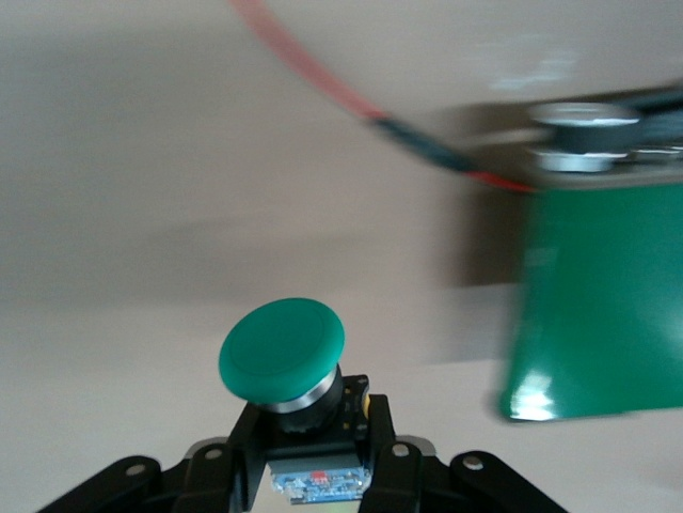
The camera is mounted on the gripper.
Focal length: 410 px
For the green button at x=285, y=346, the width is 4 centimeters.
